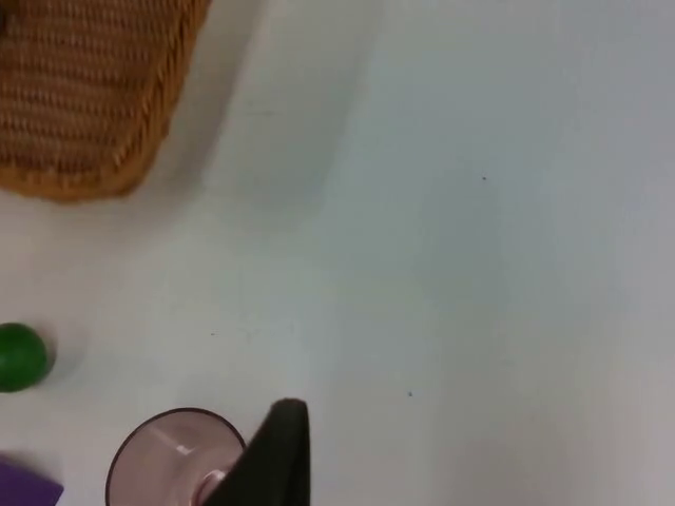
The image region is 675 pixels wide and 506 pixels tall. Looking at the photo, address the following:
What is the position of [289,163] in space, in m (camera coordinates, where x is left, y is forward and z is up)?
(0.036, 0.491, 0.082)

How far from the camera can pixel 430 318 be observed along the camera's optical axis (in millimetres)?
426

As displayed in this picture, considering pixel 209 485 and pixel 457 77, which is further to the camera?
pixel 457 77

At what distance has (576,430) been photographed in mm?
386

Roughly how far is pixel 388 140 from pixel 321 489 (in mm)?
258

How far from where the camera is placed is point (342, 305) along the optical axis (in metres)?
0.44

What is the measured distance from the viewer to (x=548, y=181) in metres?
0.46

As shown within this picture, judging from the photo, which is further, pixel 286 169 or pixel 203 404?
pixel 286 169

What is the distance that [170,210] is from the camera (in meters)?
0.48

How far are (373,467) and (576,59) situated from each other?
34.9 cm

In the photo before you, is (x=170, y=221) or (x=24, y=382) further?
(x=170, y=221)

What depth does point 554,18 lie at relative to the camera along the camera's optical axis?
52.8 cm

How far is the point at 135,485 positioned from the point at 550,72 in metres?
0.41

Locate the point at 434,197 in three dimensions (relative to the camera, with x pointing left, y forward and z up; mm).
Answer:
(-71, 465, 53)

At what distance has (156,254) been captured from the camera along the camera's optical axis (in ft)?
1.53

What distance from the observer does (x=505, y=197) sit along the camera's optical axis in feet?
1.51

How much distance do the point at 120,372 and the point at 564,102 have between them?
376mm

